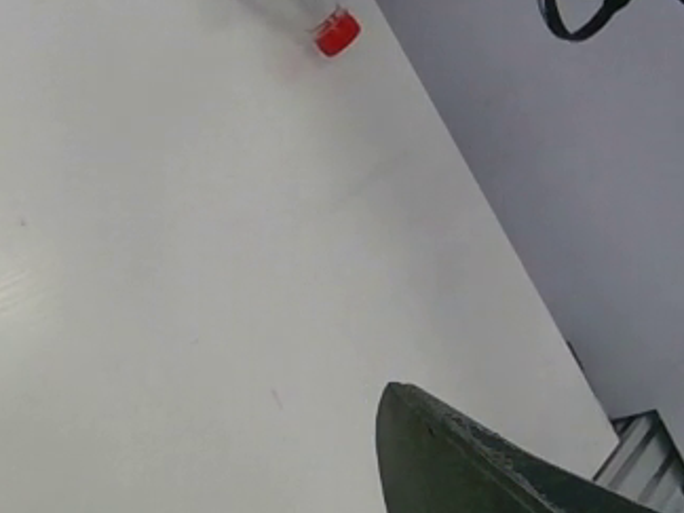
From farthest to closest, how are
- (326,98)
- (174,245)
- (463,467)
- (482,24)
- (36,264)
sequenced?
(482,24) > (326,98) > (174,245) > (36,264) > (463,467)

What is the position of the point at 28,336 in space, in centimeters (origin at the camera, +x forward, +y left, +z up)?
(47.2, 16.9, -4.3)

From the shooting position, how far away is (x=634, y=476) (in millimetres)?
810

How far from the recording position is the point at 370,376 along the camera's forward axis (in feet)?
2.102

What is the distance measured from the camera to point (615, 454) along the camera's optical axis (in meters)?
0.807

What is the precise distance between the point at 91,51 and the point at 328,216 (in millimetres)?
202

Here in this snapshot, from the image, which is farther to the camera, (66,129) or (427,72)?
(427,72)

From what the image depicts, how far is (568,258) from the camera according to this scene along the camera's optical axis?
32.59 inches

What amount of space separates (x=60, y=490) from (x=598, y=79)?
0.513m

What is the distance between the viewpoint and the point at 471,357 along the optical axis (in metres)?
0.719

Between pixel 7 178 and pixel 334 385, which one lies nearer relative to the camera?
pixel 7 178

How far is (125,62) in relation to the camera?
1.895ft

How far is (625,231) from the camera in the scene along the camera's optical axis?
0.793 m

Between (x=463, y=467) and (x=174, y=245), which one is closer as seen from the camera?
(x=463, y=467)

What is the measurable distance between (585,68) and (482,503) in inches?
27.22

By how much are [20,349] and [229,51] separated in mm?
276

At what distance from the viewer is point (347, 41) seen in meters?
0.676

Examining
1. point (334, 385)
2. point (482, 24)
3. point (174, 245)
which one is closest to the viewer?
point (174, 245)

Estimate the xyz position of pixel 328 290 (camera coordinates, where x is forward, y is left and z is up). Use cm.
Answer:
(63.8, 1.2, -2.3)

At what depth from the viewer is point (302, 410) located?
589mm

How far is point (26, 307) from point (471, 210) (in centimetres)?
41.0

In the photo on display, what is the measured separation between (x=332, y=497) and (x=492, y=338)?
218 millimetres

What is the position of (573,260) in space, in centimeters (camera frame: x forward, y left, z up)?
(82.8, -18.9, -0.4)
